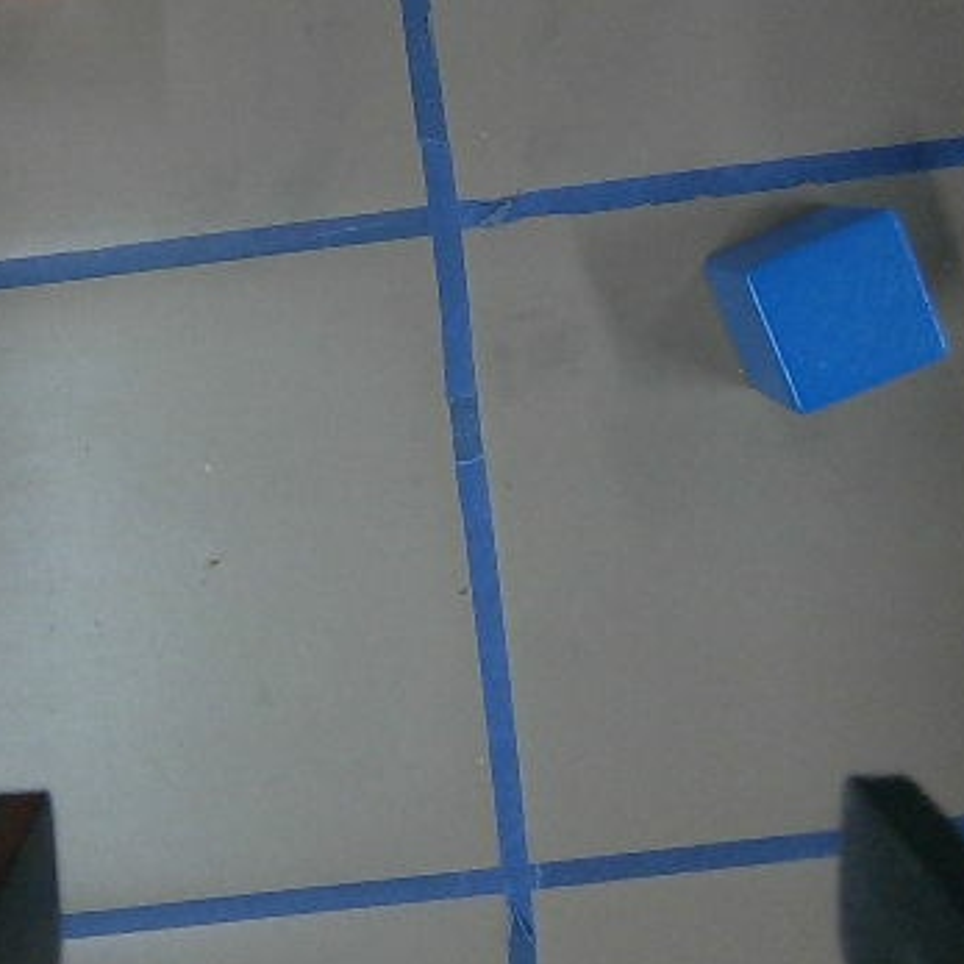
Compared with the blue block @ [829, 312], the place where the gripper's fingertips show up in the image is lower.
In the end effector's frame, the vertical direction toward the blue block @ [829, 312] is up.
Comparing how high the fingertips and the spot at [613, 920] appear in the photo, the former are higher.
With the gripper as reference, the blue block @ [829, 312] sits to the right.
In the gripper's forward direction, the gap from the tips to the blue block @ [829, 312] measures 23 cm.
